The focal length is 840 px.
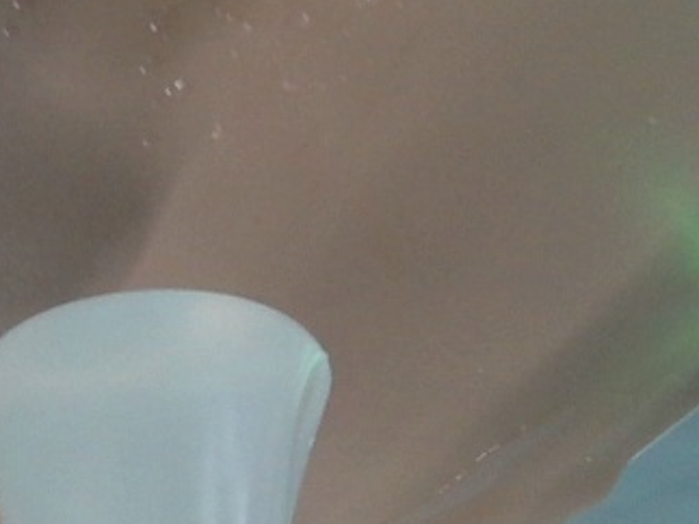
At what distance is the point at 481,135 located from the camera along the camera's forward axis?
0.302 metres

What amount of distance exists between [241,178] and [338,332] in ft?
0.404

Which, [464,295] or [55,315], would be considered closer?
[55,315]

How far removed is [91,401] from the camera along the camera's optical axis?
13.1 cm

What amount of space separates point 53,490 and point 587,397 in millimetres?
531

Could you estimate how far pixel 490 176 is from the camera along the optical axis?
325 mm

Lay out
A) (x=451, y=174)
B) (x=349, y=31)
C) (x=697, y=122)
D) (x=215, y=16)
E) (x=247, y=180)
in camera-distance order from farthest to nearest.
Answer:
(x=697, y=122), (x=451, y=174), (x=247, y=180), (x=349, y=31), (x=215, y=16)

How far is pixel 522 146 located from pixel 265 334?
194mm

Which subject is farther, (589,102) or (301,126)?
(589,102)

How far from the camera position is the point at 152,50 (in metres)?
0.203

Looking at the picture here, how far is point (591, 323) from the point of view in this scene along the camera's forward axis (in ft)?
1.636

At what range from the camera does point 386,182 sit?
29.5cm

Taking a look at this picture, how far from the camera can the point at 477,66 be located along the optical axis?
0.890ft

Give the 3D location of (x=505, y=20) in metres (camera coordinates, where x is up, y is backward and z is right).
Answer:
(0.072, -0.262, 0.045)

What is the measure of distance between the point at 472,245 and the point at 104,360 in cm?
24.3

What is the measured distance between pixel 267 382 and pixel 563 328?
1.194 ft

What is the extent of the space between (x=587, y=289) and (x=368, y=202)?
196 mm

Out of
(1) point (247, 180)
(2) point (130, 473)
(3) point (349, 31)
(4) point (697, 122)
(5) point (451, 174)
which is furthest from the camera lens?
(4) point (697, 122)

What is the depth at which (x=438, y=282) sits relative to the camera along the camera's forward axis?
1.214 ft

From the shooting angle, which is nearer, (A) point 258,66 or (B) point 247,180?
(A) point 258,66

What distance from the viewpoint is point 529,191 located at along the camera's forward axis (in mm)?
349

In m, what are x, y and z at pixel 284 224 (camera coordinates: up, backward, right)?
(0.013, -0.284, -0.022)

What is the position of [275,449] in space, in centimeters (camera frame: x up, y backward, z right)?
(-3.2, -14.3, -1.3)
